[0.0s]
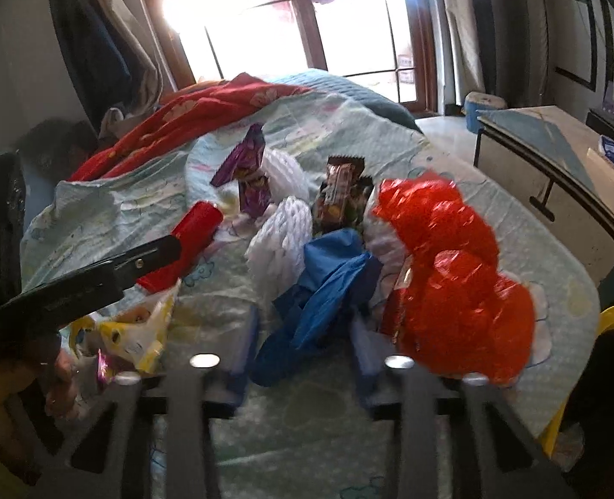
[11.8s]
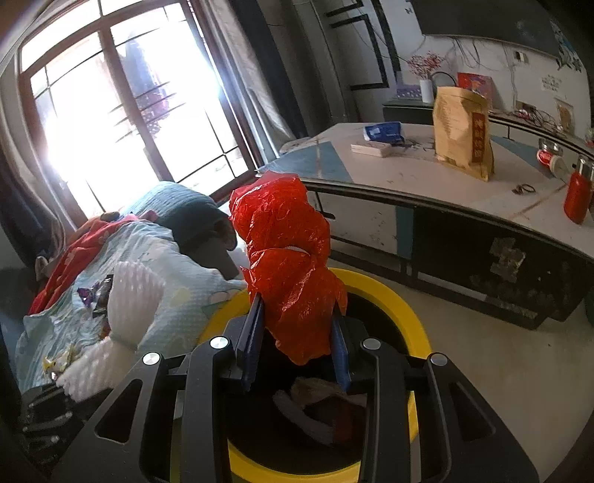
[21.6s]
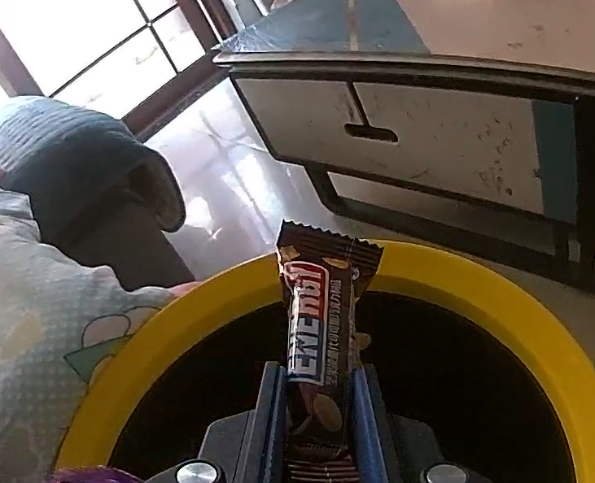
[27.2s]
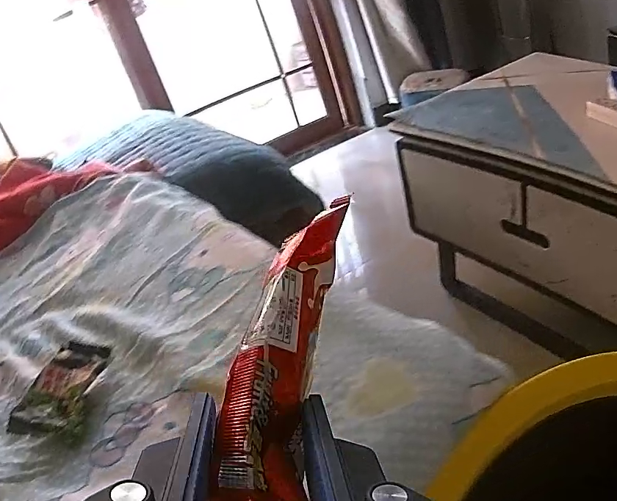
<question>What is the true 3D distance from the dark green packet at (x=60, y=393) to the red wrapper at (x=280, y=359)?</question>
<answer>Estimated: 19.9 cm.</answer>
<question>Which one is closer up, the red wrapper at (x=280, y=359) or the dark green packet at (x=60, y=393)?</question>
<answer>Going with the red wrapper.</answer>
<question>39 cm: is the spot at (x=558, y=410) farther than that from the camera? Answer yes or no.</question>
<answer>No</answer>
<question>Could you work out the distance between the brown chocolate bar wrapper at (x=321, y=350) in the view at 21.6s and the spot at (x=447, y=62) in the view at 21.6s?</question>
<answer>Somewhere around 53.4 cm.</answer>
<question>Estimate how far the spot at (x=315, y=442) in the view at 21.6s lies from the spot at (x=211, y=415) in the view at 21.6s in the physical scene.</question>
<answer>Close to 19.2 cm.</answer>
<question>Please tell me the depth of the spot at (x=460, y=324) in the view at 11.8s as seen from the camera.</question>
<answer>About 59.9 cm.</answer>
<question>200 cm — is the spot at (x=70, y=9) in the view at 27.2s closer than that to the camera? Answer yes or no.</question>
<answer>Yes</answer>
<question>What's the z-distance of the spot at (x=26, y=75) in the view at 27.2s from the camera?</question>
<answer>Roughly 137.2 cm.</answer>
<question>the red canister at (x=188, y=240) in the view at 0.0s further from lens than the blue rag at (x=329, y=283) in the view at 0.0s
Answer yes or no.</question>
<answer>Yes</answer>
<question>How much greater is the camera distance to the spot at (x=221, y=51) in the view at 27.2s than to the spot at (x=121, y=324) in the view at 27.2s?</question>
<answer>Looks like 149.0 cm.</answer>
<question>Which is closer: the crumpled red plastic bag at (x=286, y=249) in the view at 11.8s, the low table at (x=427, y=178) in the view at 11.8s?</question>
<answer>The crumpled red plastic bag is in front.</answer>
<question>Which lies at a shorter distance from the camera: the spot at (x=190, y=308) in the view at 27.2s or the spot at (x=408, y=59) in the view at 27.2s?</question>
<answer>The spot at (x=190, y=308) in the view at 27.2s is closer.</answer>
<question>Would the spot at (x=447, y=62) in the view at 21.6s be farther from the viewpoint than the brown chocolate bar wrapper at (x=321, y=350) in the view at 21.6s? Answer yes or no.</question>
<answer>Yes</answer>
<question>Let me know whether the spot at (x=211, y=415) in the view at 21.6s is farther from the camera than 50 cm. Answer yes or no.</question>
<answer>No</answer>
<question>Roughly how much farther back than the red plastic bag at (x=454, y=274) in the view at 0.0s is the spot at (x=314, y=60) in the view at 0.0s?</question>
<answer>About 120.8 cm further away.</answer>
